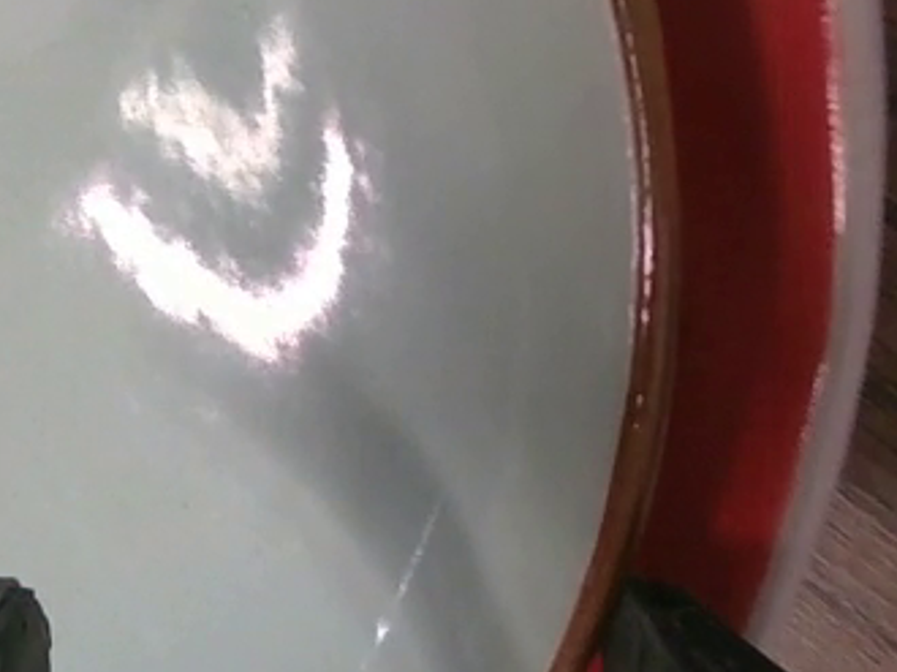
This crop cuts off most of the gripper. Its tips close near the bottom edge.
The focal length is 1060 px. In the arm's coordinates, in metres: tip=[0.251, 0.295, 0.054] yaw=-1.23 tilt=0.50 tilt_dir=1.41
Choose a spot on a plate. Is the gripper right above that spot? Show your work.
Plate: pixel (58, 91)
Going straight down, the gripper lands at: (380, 583)
Error right in the picture ≈ -0.042 m
Error up in the picture ≈ 0.048 m
Picture right, in the arm's axes = (cos(yaw), sin(yaw)) = (cos(-1.23), sin(-1.23)) = (0.334, -0.942)
Picture up, in the arm's axes = (-sin(yaw), cos(yaw)) = (0.942, 0.334)
Move = error right · picture right + error up · picture up = -0.042 · (0.334, -0.942) + 0.048 · (0.942, 0.334) = (0.031, 0.056) m
Goal = tip + move = (0.251, 0.295) + (0.031, 0.056) = (0.282, 0.351) m
Distance to move = √(0.031² + 0.056²) = 0.064 m
Lined up (within 0.02 m)? 0.064 ≥ 0.02, so no
